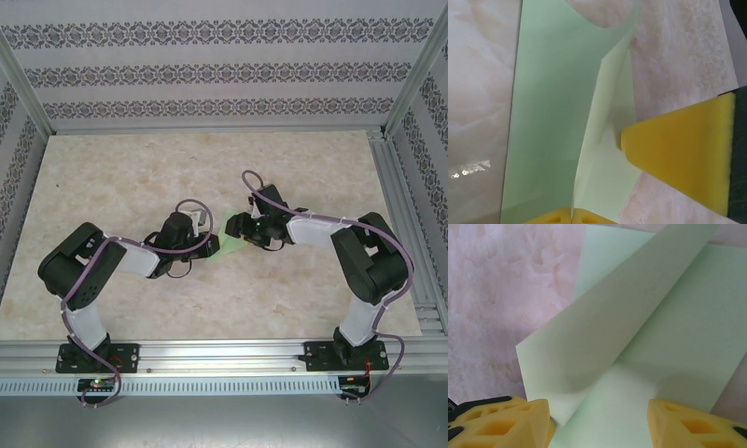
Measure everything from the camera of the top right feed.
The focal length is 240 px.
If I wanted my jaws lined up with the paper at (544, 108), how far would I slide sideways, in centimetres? It's 1.4 centimetres left.
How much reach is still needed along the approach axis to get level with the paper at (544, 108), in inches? Approx. 1.7 inches.
